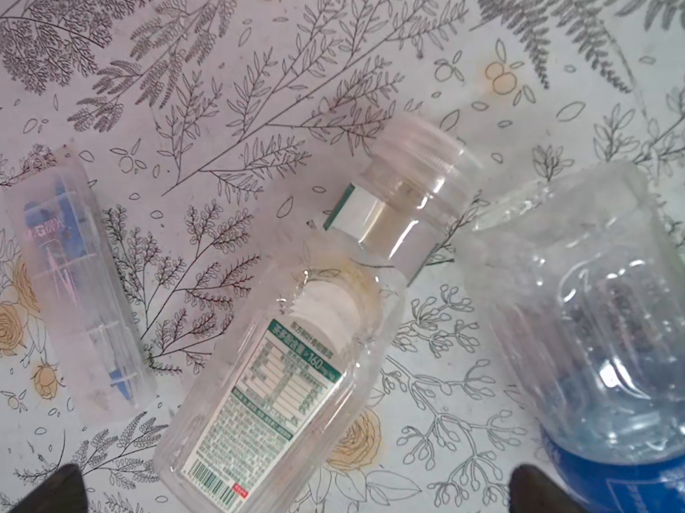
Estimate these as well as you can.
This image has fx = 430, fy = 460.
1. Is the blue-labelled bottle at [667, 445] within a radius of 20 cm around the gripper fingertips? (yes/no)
Yes
